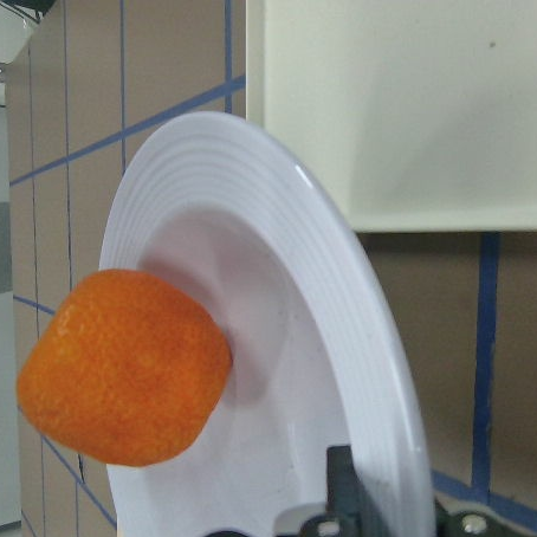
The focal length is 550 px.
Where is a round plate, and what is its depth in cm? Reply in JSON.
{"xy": [219, 212], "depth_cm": 17.0}
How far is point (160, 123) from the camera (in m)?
0.53
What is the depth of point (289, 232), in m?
0.14
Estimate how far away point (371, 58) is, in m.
0.30
